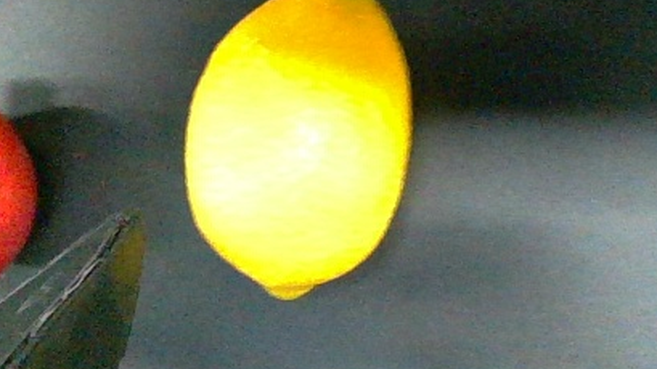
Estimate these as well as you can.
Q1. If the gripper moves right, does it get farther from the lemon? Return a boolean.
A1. True

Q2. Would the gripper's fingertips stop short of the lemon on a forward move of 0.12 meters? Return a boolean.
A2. False

